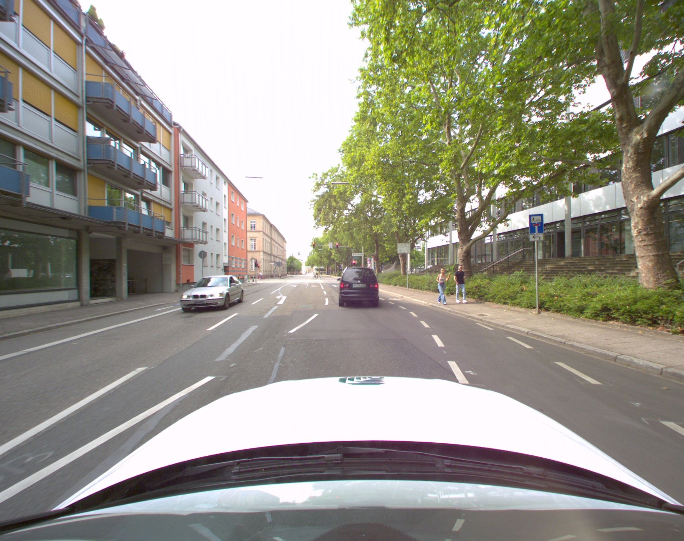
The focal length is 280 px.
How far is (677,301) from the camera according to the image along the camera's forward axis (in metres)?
5.75

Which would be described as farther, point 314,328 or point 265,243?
point 265,243

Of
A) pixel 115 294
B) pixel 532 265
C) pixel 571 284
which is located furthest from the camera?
pixel 532 265

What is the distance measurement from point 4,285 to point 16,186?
22.3ft

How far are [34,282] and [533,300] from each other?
2000cm

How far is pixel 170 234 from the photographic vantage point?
20876 mm

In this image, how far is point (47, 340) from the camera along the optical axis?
733cm

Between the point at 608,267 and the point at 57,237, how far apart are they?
25.1 metres

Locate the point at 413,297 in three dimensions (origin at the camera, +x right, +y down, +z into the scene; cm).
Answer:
(409, 150, 1554)

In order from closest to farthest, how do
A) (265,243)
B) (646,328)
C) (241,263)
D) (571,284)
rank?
(646,328), (571,284), (241,263), (265,243)

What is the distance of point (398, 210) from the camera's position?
71.1 feet

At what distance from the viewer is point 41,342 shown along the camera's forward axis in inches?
279

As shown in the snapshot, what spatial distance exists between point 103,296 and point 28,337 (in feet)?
29.2

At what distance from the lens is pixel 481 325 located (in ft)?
25.5

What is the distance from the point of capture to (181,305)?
14376mm

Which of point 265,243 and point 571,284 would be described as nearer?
point 571,284

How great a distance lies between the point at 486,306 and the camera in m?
10.7

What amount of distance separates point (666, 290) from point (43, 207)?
60.7ft

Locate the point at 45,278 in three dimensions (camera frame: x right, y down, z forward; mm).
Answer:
(-12722, 326, 12811)

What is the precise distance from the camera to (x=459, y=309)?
10647 millimetres

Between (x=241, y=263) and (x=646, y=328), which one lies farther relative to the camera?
(x=241, y=263)

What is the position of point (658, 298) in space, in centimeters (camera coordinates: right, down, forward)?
(718, 62, 591)

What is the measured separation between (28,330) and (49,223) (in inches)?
215
